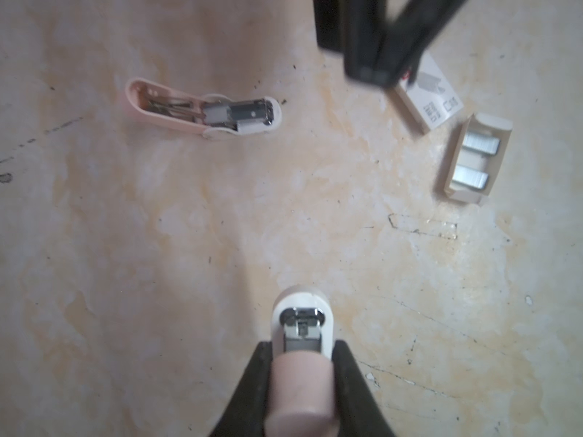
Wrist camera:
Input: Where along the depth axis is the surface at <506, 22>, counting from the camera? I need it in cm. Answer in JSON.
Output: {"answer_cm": 18.9}
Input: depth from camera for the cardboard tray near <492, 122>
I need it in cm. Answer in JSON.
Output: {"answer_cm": 17.8}
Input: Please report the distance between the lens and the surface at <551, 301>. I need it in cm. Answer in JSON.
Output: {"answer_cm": 19.1}
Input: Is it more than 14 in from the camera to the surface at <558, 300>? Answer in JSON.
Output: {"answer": false}
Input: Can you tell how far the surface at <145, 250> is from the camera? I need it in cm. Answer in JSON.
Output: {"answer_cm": 23.7}
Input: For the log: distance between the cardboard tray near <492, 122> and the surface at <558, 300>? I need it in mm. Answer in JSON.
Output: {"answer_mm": 146}
